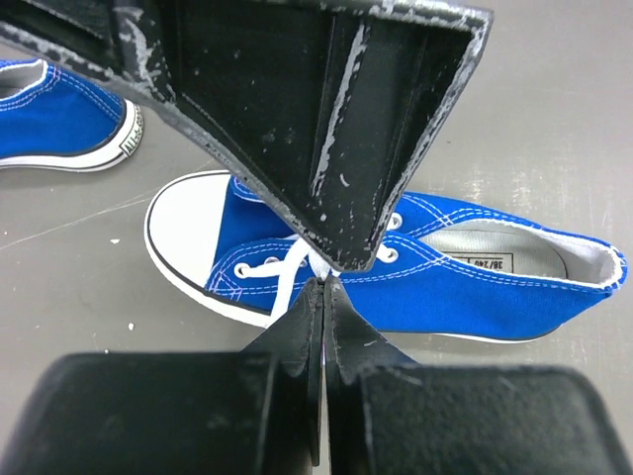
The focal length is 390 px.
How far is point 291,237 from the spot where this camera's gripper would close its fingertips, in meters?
0.072

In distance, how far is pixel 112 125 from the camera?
259mm

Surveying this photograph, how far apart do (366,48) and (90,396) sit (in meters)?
0.076

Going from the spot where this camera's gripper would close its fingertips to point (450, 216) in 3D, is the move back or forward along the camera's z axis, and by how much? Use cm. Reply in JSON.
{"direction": "forward", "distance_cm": 3.5}

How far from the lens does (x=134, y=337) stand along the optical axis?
0.257m

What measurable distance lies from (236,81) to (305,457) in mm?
75

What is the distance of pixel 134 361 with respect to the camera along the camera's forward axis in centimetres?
3.4

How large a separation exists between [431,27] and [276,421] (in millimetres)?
78

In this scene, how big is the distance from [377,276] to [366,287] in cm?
1.1

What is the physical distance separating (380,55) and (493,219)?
125 millimetres

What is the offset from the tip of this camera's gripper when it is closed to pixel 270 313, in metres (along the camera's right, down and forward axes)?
(-0.030, 0.024, 0.073)

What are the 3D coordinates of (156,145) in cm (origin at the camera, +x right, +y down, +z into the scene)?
(-12.3, -6.9, 28.8)

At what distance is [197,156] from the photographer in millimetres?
282

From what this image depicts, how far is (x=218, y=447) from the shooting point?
0.096 feet

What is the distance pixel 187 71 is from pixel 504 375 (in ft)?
0.249

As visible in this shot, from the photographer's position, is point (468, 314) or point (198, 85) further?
point (468, 314)

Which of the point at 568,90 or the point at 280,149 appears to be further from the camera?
the point at 568,90

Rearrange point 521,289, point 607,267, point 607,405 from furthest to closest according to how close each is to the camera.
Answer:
point 607,405 > point 521,289 > point 607,267

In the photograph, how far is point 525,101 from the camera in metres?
0.263

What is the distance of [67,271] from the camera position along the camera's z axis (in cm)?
27.4

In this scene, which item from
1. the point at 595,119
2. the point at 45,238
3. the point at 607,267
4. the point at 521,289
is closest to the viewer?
the point at 607,267

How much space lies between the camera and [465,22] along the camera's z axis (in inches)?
2.71

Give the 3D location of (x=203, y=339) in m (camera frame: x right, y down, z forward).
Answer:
(-0.077, 0.066, 0.252)

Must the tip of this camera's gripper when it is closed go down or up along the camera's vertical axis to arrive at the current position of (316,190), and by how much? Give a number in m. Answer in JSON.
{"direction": "up", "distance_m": 0.031}

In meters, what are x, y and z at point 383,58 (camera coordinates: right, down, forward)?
(0.013, -0.038, 0.081)

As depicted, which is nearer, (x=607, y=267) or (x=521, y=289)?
(x=607, y=267)

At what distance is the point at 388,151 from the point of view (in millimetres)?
97
